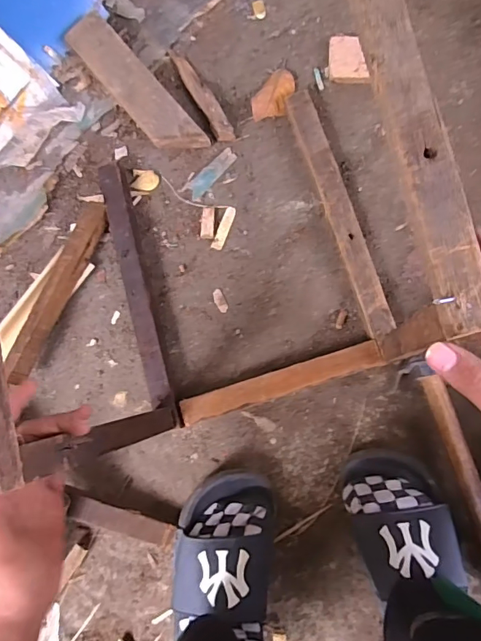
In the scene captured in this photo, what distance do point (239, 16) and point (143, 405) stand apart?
542 mm

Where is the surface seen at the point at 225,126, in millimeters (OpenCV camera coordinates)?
(-19, -251, 592)

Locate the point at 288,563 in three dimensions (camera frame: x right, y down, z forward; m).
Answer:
(0.057, 0.289, 0.546)

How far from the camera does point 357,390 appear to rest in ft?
1.83

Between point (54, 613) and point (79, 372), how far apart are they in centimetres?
29.0

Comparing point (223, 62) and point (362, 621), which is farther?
point (223, 62)

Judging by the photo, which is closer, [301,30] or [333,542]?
[333,542]

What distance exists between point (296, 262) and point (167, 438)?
0.895ft

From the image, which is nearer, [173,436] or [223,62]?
[173,436]

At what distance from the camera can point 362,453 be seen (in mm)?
532

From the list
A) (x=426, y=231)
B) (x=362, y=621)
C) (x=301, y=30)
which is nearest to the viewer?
(x=426, y=231)

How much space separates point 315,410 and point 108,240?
347 millimetres

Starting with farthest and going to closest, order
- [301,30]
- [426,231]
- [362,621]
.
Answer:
[301,30]
[362,621]
[426,231]

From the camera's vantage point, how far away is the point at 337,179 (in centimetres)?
56.4

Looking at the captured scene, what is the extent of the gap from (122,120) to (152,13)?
0.16 m

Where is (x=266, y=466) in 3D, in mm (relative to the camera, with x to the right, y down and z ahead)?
(32, 177, 558)

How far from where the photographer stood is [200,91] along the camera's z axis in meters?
0.60

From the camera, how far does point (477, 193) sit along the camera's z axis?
1.889 ft

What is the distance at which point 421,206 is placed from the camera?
296 mm

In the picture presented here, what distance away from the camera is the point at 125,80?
591 mm

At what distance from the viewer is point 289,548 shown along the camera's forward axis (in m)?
0.55

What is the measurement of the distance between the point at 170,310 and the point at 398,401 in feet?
1.00

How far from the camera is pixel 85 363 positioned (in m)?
0.60
